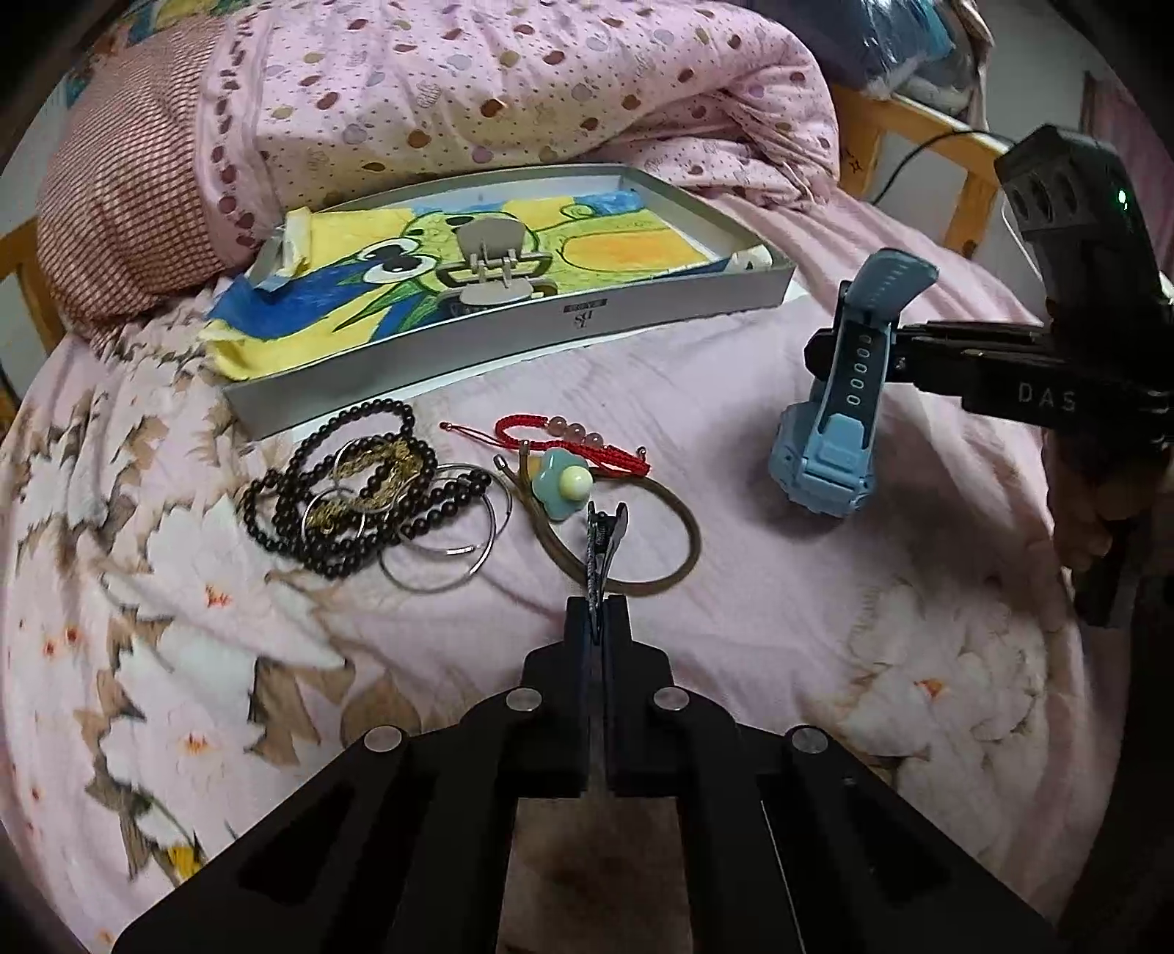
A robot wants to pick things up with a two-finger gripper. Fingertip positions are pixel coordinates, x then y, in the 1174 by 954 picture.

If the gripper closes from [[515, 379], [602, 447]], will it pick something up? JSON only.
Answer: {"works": false, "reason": "misses"}

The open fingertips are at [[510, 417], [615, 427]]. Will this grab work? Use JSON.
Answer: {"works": false, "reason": "misses"}

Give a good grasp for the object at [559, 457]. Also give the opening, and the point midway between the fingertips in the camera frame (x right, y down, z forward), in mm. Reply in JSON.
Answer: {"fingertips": [[509, 522], [585, 452]], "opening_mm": 42, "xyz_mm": [-14, -4, 159]}

